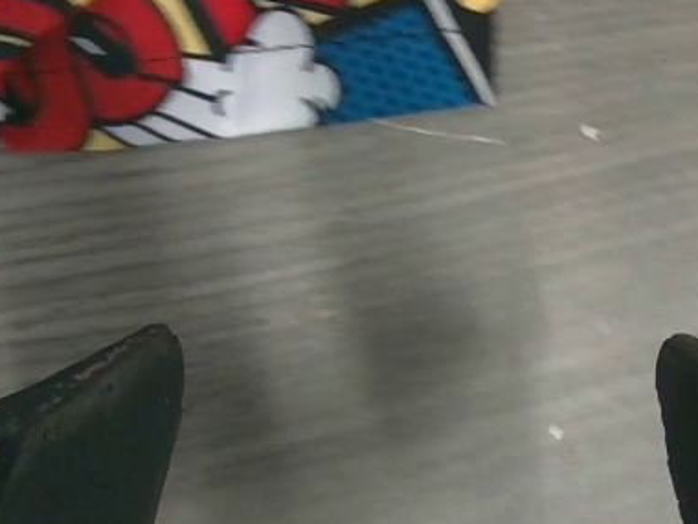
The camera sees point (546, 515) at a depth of 7 in.
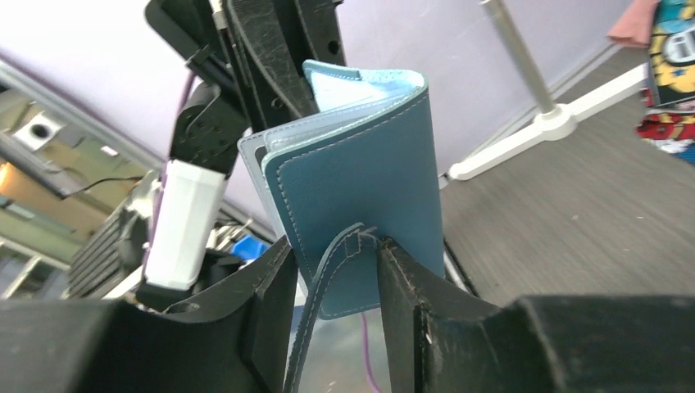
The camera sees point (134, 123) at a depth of 24 in.
